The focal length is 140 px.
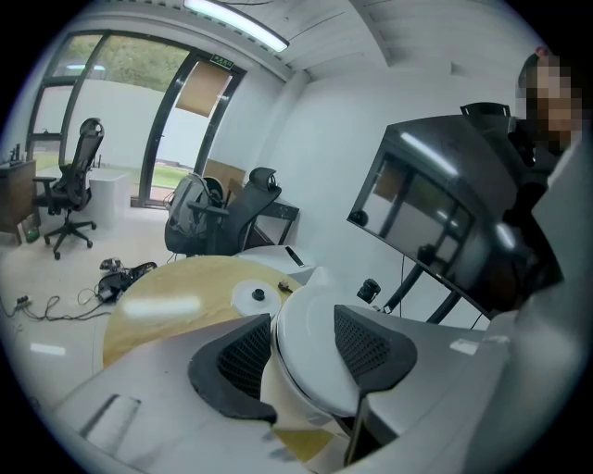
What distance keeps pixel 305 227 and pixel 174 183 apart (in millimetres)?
2231

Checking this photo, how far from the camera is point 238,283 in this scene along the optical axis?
0.39m

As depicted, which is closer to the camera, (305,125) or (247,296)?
(247,296)

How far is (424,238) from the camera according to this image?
17.04 inches

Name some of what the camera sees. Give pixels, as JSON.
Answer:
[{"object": "kettle", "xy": [310, 362]}]

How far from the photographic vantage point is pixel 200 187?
0.71 meters

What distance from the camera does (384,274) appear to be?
877mm

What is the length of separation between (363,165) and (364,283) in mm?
923

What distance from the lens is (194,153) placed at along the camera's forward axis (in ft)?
5.54

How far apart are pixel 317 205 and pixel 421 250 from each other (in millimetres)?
993

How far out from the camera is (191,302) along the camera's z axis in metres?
0.27

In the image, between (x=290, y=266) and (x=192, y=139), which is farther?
(x=192, y=139)

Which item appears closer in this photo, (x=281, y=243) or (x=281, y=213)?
(x=281, y=213)

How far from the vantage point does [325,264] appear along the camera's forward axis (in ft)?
4.01

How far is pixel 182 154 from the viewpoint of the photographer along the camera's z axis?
1.58m

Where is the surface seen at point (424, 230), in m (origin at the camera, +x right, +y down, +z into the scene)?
(0.488, -0.027, 0.438)

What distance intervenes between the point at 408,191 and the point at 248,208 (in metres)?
1.02

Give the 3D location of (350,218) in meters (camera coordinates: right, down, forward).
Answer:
(0.324, -0.126, 0.853)
